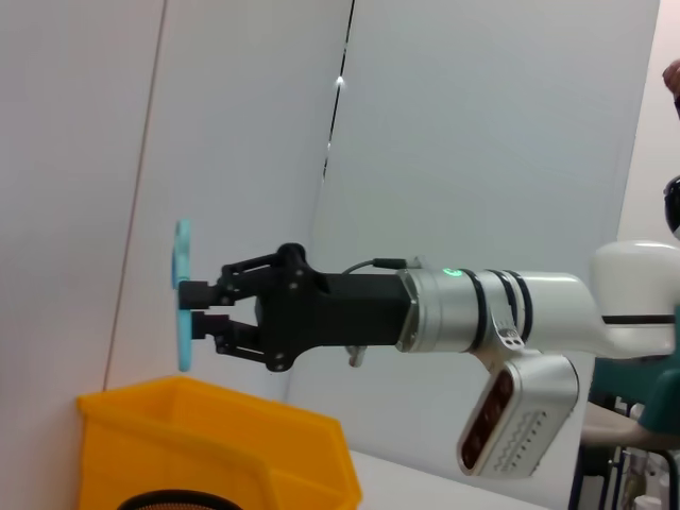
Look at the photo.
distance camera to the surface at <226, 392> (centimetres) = 63.5
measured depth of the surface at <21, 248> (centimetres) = 46.0
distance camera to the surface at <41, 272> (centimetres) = 48.2
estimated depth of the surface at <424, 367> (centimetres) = 89.1
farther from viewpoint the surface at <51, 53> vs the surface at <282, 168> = surface at <282, 168>
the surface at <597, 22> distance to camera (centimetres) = 81.6
